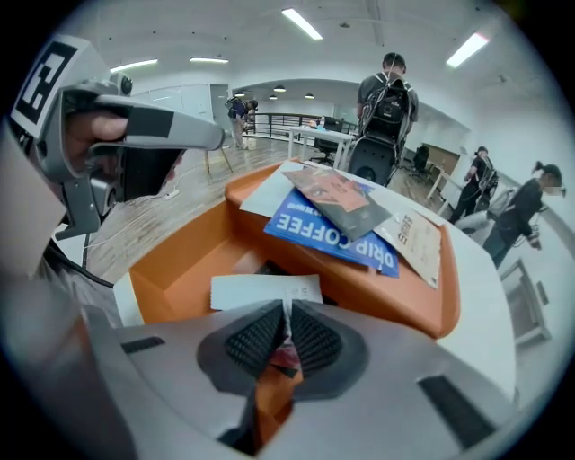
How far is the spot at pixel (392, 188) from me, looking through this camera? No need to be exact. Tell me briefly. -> Around 2274 mm.
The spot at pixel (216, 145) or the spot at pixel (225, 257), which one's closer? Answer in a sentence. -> The spot at pixel (216, 145) is nearer the lens.
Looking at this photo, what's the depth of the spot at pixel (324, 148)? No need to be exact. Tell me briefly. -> 2376 mm, roughly.
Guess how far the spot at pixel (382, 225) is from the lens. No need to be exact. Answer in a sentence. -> The depth is 99 mm.
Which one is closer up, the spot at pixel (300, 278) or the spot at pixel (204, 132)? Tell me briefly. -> The spot at pixel (204, 132).
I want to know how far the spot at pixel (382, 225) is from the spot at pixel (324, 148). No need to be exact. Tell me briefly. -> Looks like 2885 mm.
